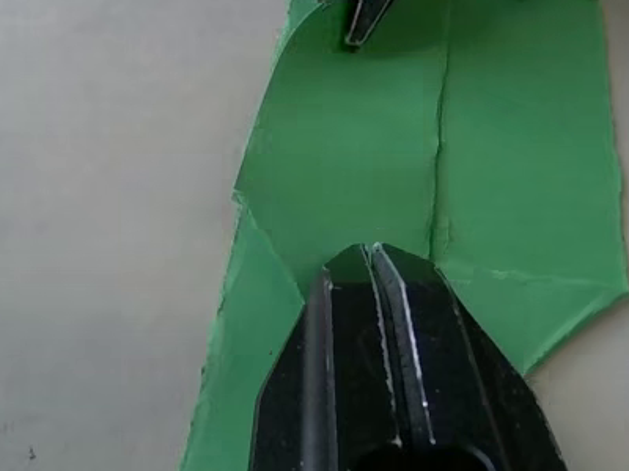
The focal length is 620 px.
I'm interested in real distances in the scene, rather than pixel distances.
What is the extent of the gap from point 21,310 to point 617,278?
10.6 cm

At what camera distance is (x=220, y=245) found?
0.113 metres

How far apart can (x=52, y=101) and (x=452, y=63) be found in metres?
0.087

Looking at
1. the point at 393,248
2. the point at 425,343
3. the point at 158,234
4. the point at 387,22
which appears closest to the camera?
the point at 425,343

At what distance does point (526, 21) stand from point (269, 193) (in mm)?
74

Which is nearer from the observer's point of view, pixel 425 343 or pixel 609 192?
pixel 425 343

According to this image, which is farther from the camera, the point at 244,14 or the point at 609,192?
the point at 244,14

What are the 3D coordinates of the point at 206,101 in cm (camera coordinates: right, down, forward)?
(-2.3, -2.8, 13.1)

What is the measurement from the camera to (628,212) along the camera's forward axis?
0.386 feet

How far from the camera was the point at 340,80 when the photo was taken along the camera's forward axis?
0.131 m

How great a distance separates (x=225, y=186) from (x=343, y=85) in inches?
1.32

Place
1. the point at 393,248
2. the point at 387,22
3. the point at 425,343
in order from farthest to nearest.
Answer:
the point at 387,22 > the point at 393,248 > the point at 425,343

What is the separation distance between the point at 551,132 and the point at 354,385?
85 mm

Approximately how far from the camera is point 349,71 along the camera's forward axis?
13.2 cm

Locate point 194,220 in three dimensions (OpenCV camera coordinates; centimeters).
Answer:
(-2.3, -0.3, 11.6)

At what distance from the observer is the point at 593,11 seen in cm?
14.4

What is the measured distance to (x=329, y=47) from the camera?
0.135 metres

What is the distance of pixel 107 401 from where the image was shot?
101 mm

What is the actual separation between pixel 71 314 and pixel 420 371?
7.0cm

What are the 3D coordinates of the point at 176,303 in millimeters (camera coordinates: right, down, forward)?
(-24, 12, 109)

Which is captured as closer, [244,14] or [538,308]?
[538,308]

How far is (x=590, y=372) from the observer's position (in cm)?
10.3

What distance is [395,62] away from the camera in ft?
0.437
